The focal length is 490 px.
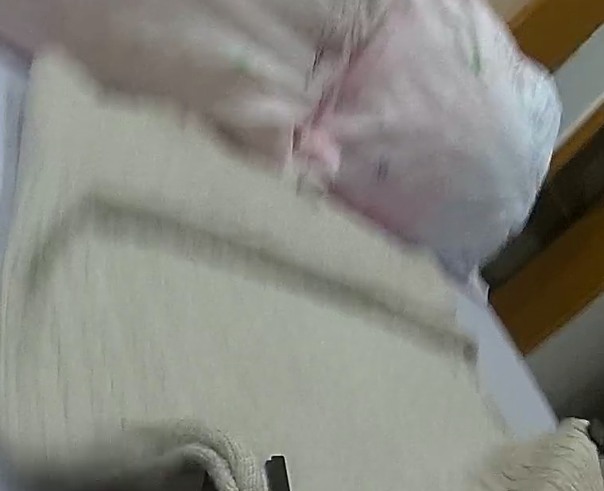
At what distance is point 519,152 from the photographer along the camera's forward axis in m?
0.680

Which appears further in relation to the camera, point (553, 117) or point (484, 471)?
point (553, 117)

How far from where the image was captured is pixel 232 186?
396 millimetres

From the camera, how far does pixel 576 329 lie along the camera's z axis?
1868 millimetres

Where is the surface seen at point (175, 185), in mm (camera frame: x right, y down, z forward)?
(-84, -42, 325)

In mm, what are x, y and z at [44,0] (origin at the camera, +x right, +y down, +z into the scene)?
(-186, -202, 311)

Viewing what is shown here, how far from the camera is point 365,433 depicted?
27.3 cm

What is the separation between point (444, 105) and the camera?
0.595 meters

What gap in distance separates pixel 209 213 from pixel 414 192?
0.385 meters

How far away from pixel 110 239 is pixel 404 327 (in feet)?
0.967

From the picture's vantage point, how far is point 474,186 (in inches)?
26.53

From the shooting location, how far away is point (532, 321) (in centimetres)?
194.6

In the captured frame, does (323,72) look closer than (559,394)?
Yes

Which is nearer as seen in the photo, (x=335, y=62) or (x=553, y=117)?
(x=335, y=62)

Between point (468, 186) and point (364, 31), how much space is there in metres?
0.262

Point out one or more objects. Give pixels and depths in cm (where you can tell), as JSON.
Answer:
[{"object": "pink pillows", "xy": [218, 8], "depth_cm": 39.8}, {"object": "cream cable-knit sweater", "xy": [218, 326]}]

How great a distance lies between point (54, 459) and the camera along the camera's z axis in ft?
0.419

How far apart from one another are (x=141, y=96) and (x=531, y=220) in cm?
188.0
